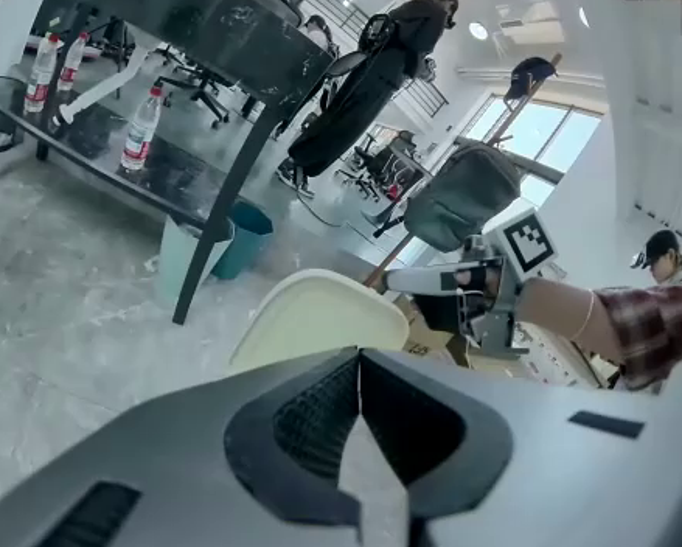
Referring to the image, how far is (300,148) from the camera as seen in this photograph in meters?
1.314

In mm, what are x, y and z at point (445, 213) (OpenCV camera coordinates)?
(383, -213, 786)

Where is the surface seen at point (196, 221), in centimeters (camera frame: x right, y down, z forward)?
(-39.1, -12.9, 56.8)

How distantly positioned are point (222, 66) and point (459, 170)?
0.701 metres

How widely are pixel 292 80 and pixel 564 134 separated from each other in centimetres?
579.0

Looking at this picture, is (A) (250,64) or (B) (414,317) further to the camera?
(B) (414,317)

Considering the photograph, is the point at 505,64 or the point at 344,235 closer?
the point at 344,235

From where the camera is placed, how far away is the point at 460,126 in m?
4.866

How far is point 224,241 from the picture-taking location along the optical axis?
0.699 meters

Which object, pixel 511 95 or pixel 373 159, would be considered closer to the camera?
pixel 511 95

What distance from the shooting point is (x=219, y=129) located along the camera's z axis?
141.5 centimetres

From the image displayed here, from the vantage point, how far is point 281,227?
1073 mm

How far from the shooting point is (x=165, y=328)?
667mm

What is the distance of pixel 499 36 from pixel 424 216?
648.6cm

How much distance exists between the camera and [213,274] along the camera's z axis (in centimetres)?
94.8

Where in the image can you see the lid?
(319,313)

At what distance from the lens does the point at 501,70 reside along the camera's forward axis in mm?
3577

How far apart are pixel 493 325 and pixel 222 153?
57.59 inches
